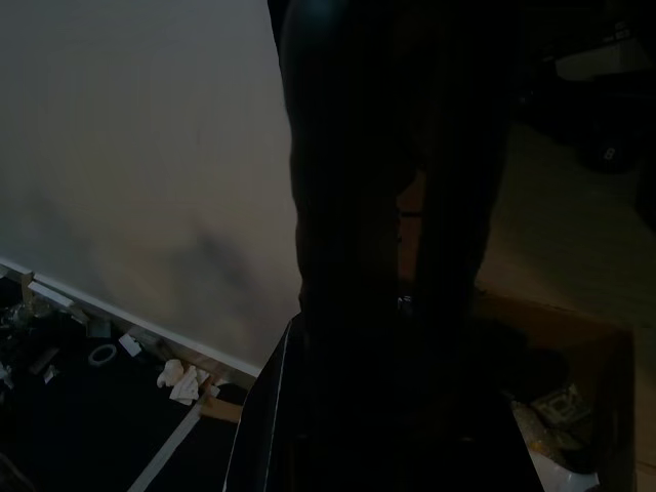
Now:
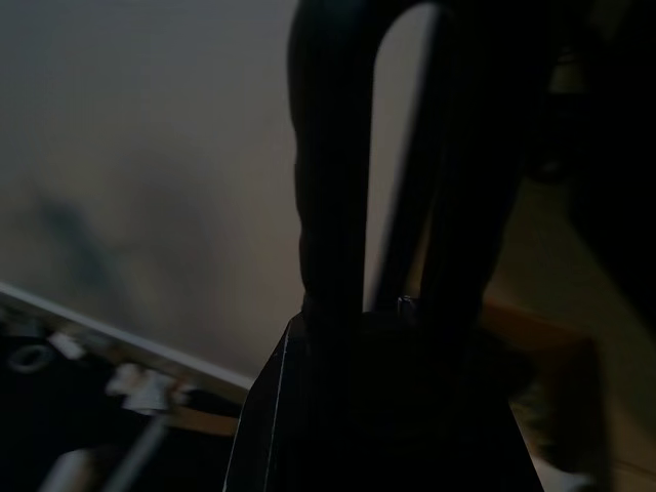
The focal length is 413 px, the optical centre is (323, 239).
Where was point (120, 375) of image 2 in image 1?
[167, 370]
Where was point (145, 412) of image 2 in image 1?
[185, 402]
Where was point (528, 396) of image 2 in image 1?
[562, 397]
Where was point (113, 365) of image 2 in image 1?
[164, 361]
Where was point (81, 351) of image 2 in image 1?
[139, 349]
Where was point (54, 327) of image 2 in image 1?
[123, 330]
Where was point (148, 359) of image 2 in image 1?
[191, 356]
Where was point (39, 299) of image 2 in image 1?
[108, 305]
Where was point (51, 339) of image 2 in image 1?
[121, 340]
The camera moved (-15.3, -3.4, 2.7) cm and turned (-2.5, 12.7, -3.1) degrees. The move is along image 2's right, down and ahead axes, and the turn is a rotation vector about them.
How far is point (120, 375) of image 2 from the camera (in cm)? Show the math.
Same point in image 1: (167, 370)
Lens distortion: small
Without the rotation = (167, 370) rotated by (2.5, -12.7, 3.1) degrees = (46, 353)
Parallax in x = 46 − 120 = -74 px
Pixels from centre = 46 − 323 = -277 px
Depth = (focal length × move right − pixels from centre × move ahead) / parallax = (413 × (-15.3) − (-277) × 2.7) / (-74) = (-6318.9 − (-747.9)) / (-74) = -5571 / (-74) = 75.3 cm
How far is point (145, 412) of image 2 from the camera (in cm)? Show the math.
Same point in image 1: (185, 402)
Lens distortion: small
Without the rotation = (185, 402) rotated by (2.5, -12.7, 3.1) degrees = (67, 387)
Parallax in x = 67 − 145 = -78 px
Pixels from centre = 67 − 323 = -256 px
Depth = (focal length × move right − pixels from centre × move ahead) / parallax = (413 × (-15.3) − (-256) × 2.7) / (-78) = (-6318.9 − (-691.2)) / (-78) = -5627.7 / (-78) = 72.1 cm
